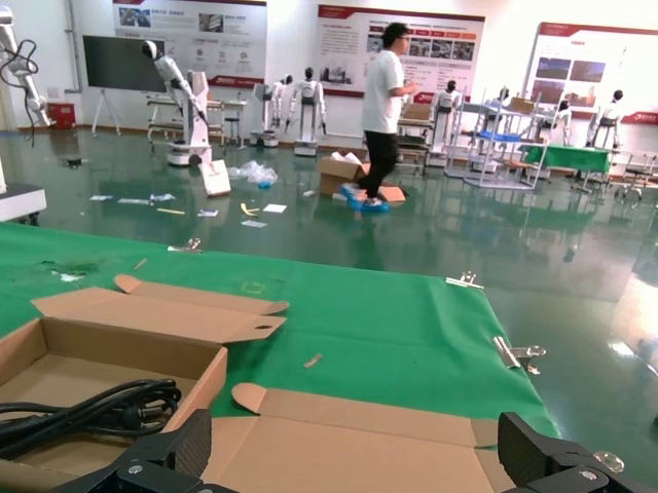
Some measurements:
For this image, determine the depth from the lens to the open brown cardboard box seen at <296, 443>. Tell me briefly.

About 40.7 centimeters from the camera.

